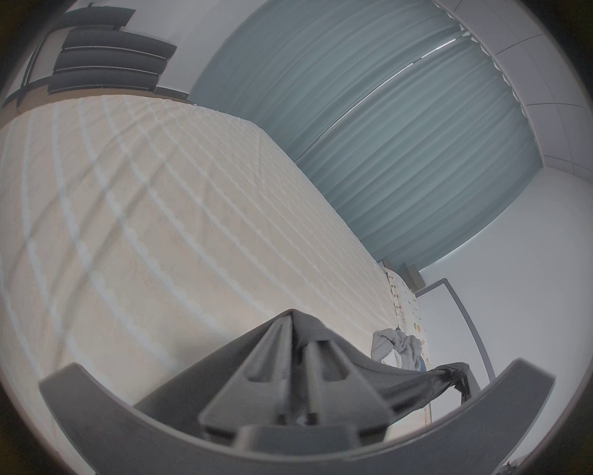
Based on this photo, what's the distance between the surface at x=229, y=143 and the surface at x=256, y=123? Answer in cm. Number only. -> 108.7
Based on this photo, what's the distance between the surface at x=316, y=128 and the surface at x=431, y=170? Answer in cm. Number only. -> 108.0
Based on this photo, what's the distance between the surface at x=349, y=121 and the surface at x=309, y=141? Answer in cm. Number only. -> 39.0
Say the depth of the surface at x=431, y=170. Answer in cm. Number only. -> 107.7
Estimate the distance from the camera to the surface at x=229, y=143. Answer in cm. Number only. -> 54.8
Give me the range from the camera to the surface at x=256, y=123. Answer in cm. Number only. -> 133.9
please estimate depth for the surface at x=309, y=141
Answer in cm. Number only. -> 129.7
